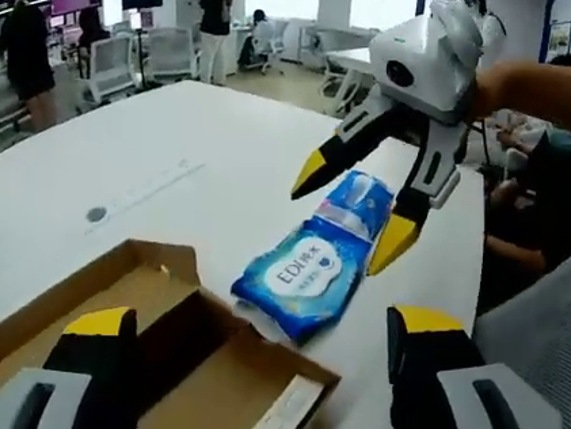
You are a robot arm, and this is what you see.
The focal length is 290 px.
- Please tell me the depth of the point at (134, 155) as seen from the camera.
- Somewhere near 58.7 centimetres.
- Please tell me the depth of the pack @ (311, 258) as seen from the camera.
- Somewhere near 36.8 centimetres.
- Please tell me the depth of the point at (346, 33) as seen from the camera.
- Somewhere near 382.3 centimetres.
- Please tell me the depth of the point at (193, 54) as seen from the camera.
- Somewhere near 256.8 centimetres.
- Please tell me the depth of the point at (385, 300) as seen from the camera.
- Somewhere near 36.0 centimetres.
